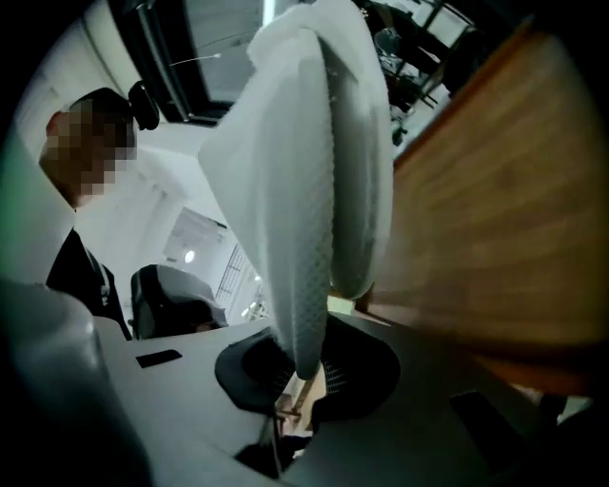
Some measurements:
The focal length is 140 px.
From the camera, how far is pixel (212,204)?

Approximately 154.5 centimetres.

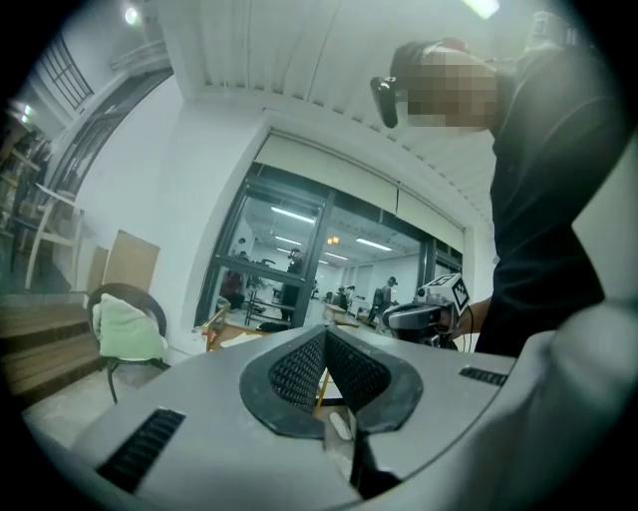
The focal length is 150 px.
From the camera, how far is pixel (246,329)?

Approximately 84.0 centimetres.

